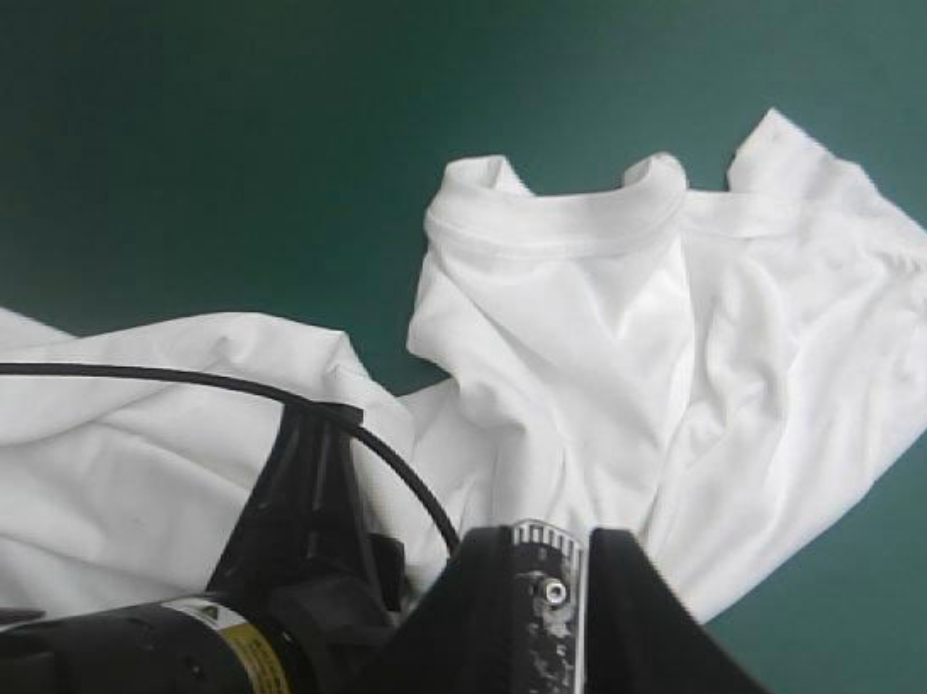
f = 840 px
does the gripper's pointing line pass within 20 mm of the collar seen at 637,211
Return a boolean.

false

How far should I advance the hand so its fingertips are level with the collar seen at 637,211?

26.9 cm

